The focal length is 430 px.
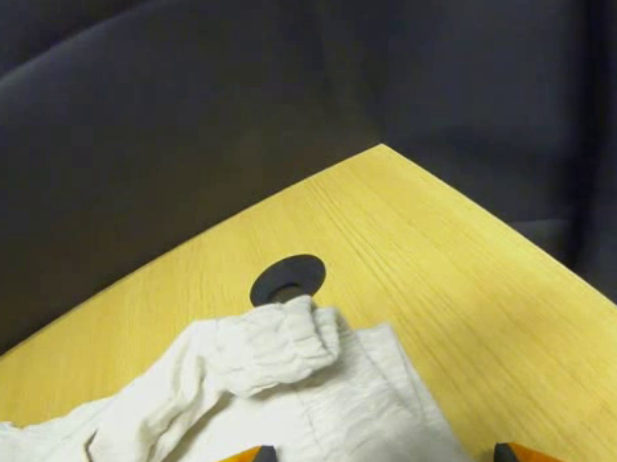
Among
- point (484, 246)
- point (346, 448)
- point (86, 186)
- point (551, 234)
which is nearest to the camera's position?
point (346, 448)

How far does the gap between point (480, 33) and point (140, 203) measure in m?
0.33

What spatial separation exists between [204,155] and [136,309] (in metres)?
0.15

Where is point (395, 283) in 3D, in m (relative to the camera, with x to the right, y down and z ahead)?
(0.052, 0.035, 0.245)

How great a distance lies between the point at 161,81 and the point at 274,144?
0.12m

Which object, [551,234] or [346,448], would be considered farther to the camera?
[551,234]

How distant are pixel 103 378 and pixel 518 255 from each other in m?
0.30

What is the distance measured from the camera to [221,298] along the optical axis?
294mm

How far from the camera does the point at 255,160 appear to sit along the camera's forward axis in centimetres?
36.5

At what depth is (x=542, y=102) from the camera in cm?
33.9

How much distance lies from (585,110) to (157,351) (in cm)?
43.3

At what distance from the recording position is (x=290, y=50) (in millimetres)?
302

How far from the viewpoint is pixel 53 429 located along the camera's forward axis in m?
0.22

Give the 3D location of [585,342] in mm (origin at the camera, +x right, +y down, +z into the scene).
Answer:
(131, 58, 163)

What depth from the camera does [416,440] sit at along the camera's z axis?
14.3 cm

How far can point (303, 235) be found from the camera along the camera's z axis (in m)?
0.33

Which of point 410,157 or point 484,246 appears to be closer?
point 484,246

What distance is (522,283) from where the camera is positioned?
210mm

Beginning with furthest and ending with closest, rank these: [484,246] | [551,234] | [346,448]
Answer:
[551,234] → [484,246] → [346,448]

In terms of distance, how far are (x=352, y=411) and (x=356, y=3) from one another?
314 millimetres

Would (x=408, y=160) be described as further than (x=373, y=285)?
Yes

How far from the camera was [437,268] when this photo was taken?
24.4cm

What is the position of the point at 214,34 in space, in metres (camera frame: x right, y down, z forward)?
(-0.072, -0.161, 0.272)
